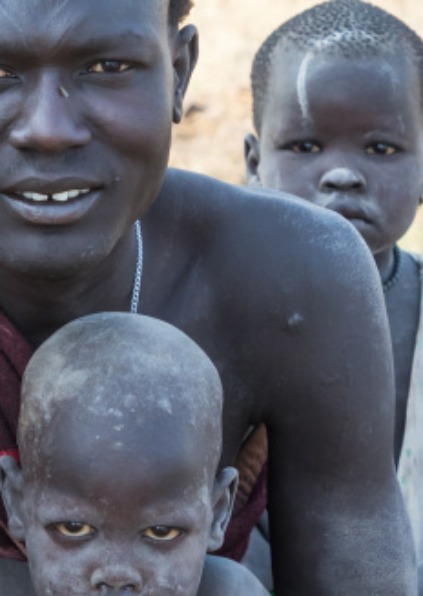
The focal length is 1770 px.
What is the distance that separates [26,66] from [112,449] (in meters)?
0.53

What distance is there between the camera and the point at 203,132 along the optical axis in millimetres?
7471

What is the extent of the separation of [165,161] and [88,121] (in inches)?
5.9

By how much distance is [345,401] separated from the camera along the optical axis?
8.81 feet

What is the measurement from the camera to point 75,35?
237cm

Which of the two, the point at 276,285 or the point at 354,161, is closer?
the point at 276,285

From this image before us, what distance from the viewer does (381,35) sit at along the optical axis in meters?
4.15

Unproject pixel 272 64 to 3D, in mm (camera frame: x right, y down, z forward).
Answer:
(146, -555, 4271)

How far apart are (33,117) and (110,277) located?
0.36 m

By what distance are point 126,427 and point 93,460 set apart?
0.20 ft

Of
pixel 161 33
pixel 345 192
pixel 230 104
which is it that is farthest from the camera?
pixel 230 104

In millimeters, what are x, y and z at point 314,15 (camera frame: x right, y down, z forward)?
(247, -673, 4285)

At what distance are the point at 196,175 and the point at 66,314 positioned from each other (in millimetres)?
337

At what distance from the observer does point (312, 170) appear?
4.03 m

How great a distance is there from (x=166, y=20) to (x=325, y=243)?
43 cm

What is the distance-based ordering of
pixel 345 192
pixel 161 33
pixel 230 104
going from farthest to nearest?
pixel 230 104, pixel 345 192, pixel 161 33

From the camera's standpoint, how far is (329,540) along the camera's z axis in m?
2.70

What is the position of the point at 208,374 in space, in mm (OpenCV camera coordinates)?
(-4, 104, 2409)

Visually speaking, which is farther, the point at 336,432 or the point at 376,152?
the point at 376,152

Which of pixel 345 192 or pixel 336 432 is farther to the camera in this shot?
pixel 345 192

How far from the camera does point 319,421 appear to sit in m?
2.69

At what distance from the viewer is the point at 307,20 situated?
14.0ft

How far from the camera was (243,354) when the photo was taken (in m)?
2.71
